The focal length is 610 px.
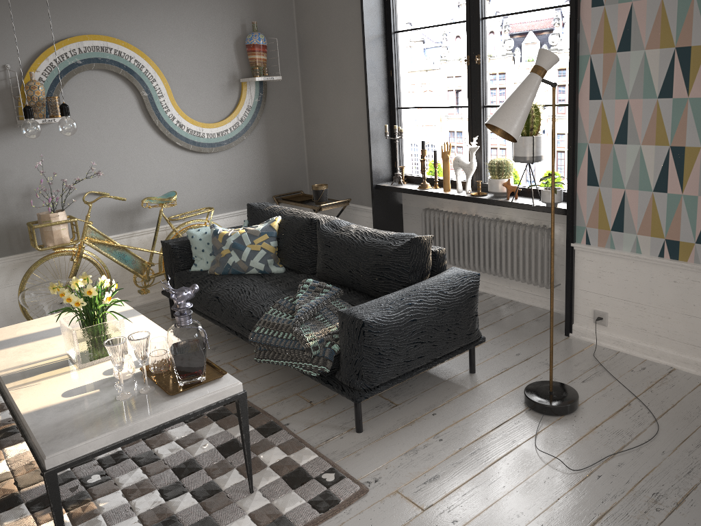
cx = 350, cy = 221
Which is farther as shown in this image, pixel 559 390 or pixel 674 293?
pixel 674 293

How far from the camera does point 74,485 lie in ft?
8.41

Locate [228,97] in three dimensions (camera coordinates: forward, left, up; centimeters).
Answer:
(510, 102, 104)

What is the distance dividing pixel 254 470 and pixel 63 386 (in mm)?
860

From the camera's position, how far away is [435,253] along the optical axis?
3.35 m

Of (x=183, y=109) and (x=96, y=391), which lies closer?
(x=96, y=391)

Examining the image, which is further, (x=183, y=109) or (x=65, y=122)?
(x=183, y=109)

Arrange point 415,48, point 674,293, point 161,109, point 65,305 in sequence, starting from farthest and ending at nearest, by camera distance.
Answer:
1. point 415,48
2. point 161,109
3. point 65,305
4. point 674,293

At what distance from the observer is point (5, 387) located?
2441 millimetres

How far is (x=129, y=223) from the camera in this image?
4.71 m

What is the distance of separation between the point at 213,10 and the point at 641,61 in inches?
130

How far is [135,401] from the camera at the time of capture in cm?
225

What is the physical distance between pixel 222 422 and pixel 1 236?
2302mm

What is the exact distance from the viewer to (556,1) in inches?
1439

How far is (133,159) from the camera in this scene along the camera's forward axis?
15.3 ft

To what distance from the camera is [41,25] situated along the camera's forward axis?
4.15 m

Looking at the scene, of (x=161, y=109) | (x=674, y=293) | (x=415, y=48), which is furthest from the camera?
(x=415, y=48)

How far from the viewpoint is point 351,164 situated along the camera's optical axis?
5.17 meters

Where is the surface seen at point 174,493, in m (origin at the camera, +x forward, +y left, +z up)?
(2.49, 0.72, -1.12)

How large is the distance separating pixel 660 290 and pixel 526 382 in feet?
2.90

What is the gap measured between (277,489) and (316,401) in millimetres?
731

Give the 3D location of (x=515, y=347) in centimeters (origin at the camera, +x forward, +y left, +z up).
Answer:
(365, -100, -76)

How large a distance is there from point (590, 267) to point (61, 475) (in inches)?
117
